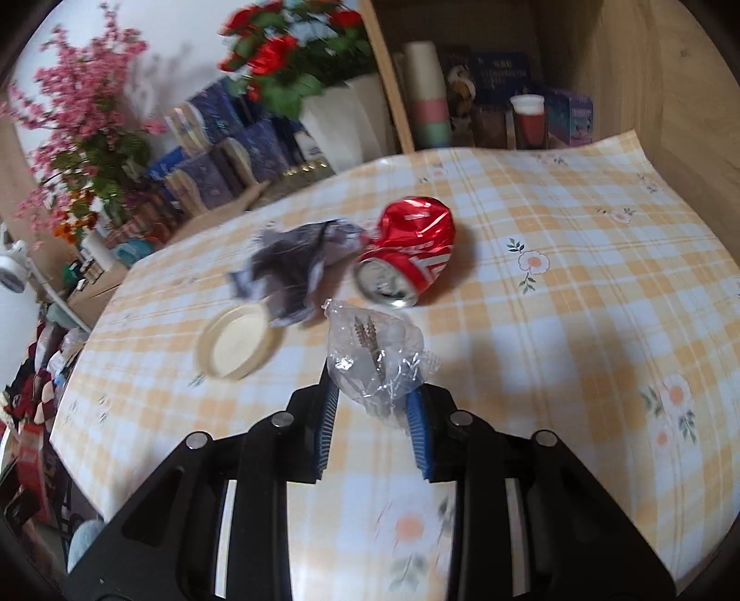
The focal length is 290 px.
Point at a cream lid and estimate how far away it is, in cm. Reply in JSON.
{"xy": [237, 345], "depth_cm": 26.3}
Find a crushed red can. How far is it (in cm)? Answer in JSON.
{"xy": [411, 254], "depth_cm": 20.2}
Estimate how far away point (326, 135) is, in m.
0.429
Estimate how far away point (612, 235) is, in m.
0.221
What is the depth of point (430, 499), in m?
0.133
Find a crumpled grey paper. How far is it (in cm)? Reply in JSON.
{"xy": [291, 263], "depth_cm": 24.5}
